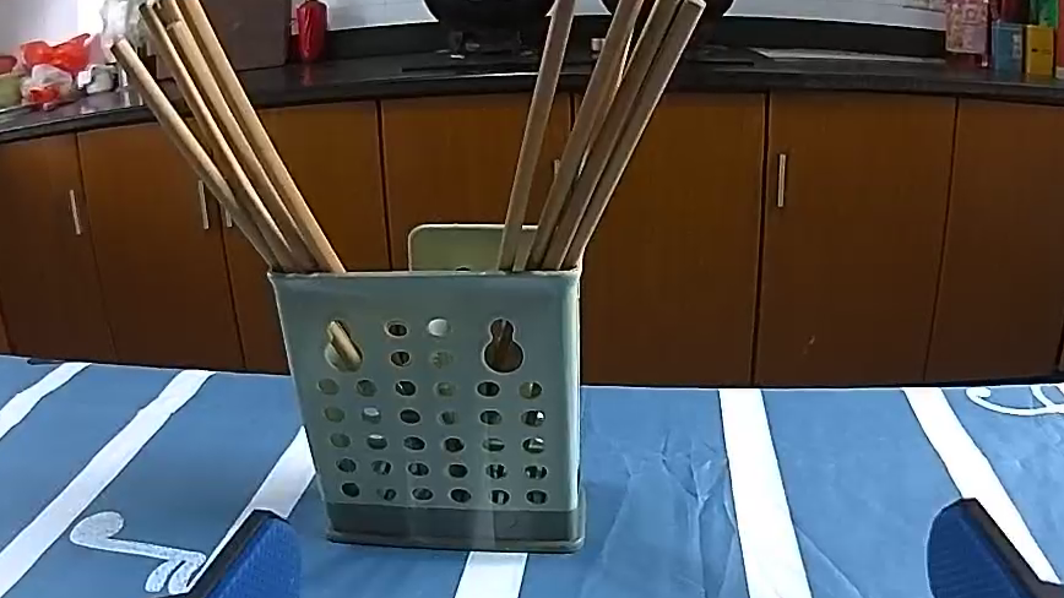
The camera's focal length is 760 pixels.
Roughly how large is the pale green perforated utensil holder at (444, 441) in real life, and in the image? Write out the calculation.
True size ~ 15.8 cm
Edge pixels: (424, 226), (430, 547)
Apparent size = sqrt((430 - 424)**2 + (547 - 226)**2) = 321 px
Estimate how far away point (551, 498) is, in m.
0.346
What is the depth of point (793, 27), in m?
1.936
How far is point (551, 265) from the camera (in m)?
0.301
